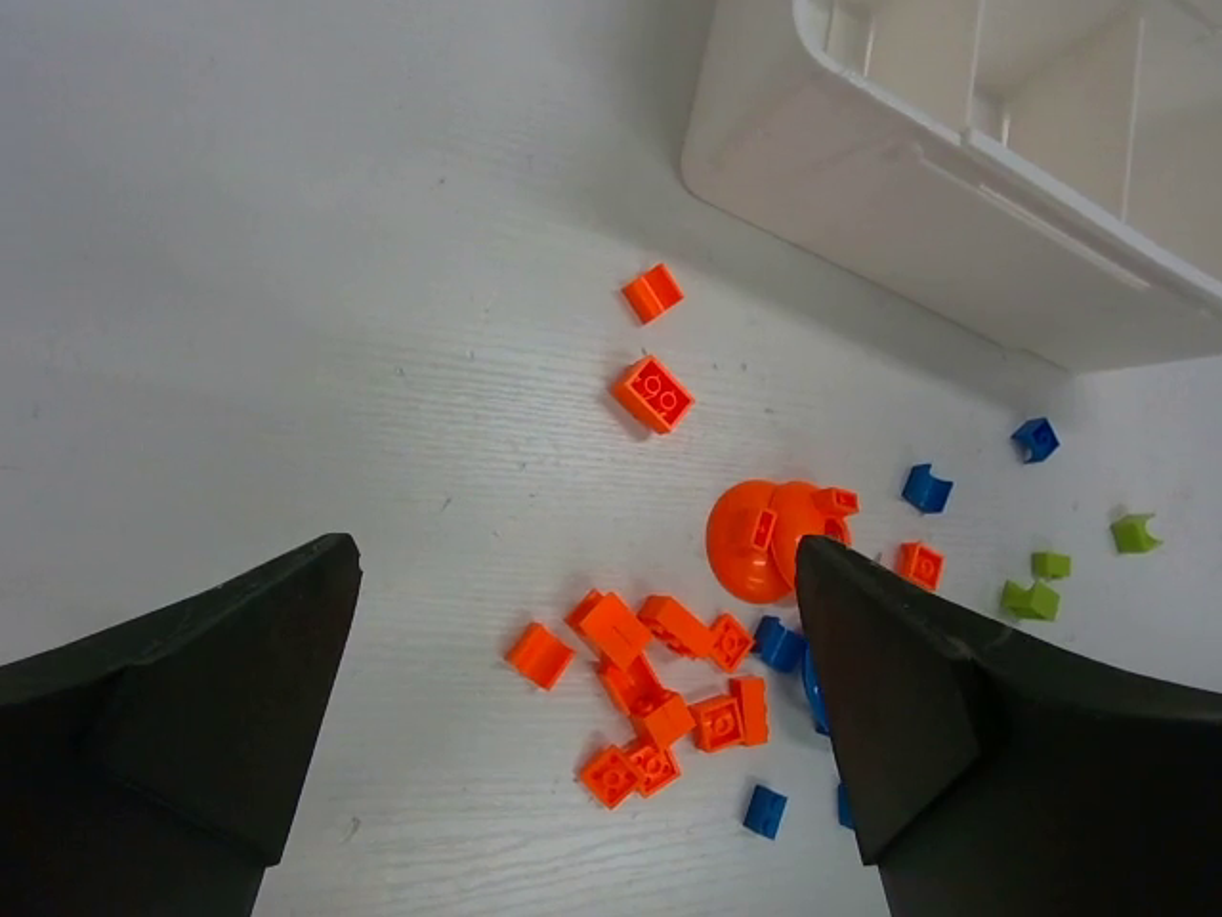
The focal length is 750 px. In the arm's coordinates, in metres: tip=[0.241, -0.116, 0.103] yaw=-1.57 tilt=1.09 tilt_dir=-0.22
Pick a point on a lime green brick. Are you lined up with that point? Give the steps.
Lime green brick: pixel (1037, 602)
Going straight down, the gripper lands at: (474, 565)
Gap right in the image ≈ 0.246 m
Gap up in the image ≈ -0.016 m
Image right, in the arm's axes = (cos(yaw), sin(yaw)) = (cos(-1.57), sin(-1.57)) = (0.001, -1.000)
Image up, in the arm's axes = (-sin(yaw), cos(yaw)) = (1.000, 0.001)
Move = gap right × image right + gap up × image up = 0.246 × (0.001, -1.000) + (-0.016) × (1.000, 0.001) = (-0.016, -0.246) m
Target = tip + move = (0.241, -0.116) + (-0.016, -0.246) = (0.225, -0.362) m
Distance to move = √((-0.016)² + (-0.246)²) = 0.247 m
Lined up (within 0.02 m)? 0.247 ≥ 0.02, so no
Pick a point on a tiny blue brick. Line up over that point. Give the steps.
Tiny blue brick: pixel (766, 810)
Going straight down, the gripper lands at: (474, 565)
Gap right in the image ≈ 0.107 m
Gap up in the image ≈ -0.088 m
Image right, in the arm's axes = (cos(yaw), sin(yaw)) = (cos(-1.57), sin(-1.57)) = (0.001, -1.000)
Image up, in the arm's axes = (-sin(yaw), cos(yaw)) = (1.000, 0.001)
Move = gap right × image right + gap up × image up = 0.107 × (0.001, -1.000) + (-0.088) × (1.000, 0.001) = (-0.088, -0.107) m
Target = tip + move = (0.241, -0.116) + (-0.088, -0.107) = (0.153, -0.223) m
Distance to move = √((-0.088)² + (-0.107)²) = 0.139 m
Lined up already (within 0.02 m)? 0.139 ≥ 0.02, so no
